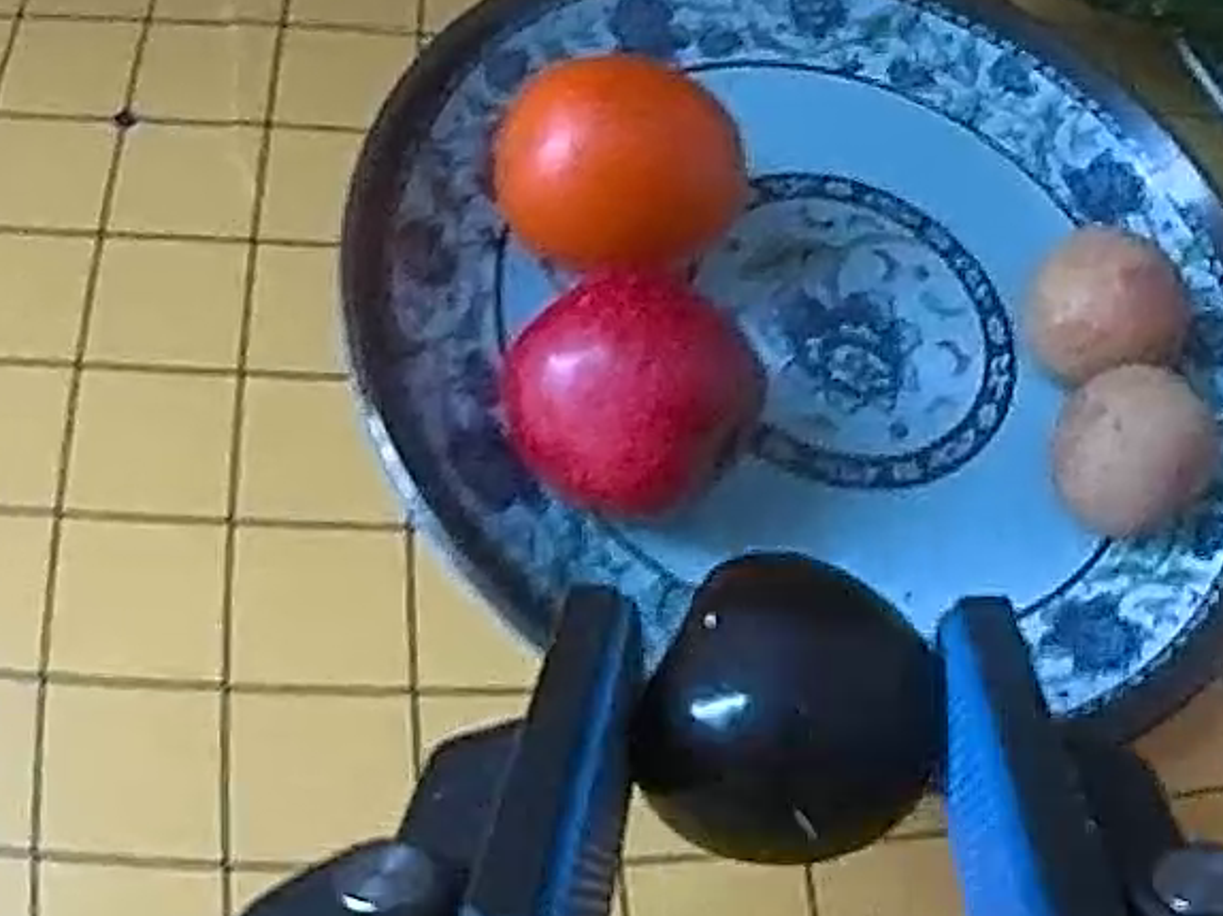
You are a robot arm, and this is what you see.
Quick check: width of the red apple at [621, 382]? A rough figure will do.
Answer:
3 centimeters
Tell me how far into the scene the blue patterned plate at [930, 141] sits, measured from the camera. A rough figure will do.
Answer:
23 centimeters
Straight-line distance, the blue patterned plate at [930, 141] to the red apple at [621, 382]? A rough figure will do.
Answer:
10 centimeters
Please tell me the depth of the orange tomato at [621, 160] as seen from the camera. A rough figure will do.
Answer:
17 centimeters
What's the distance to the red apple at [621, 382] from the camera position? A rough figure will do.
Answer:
15 centimeters
